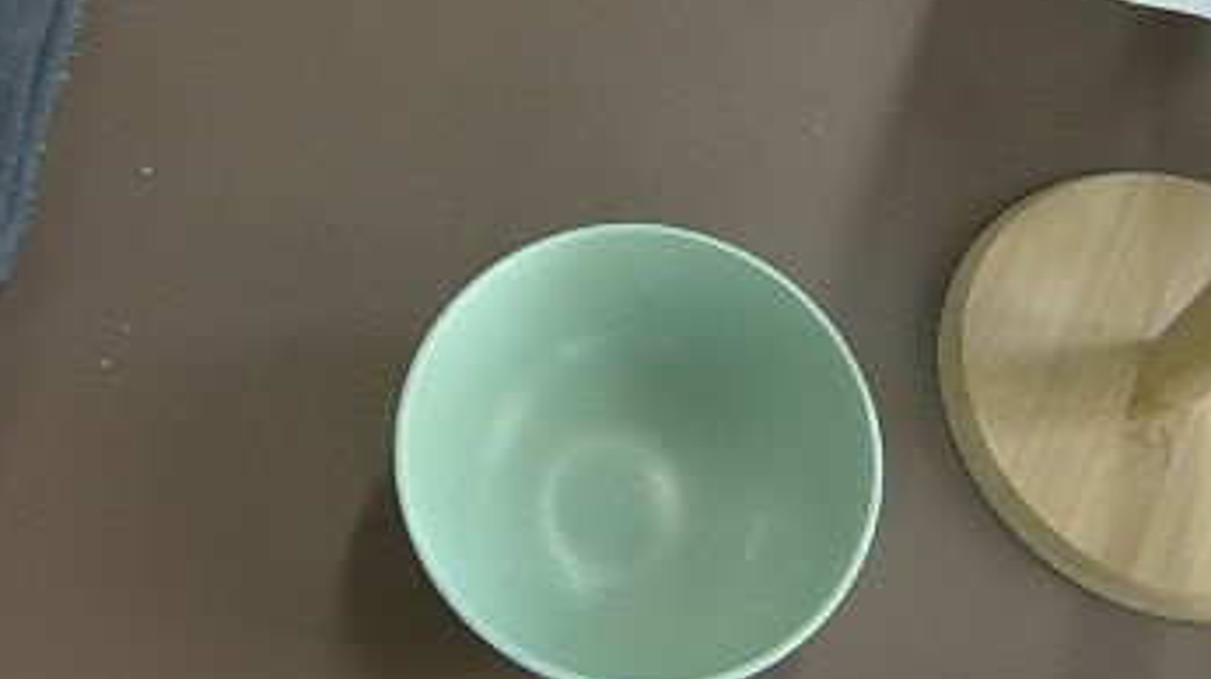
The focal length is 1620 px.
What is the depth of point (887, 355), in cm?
52.8
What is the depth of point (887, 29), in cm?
59.1
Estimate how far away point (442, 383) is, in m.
0.457
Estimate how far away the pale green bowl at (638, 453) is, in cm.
44.6
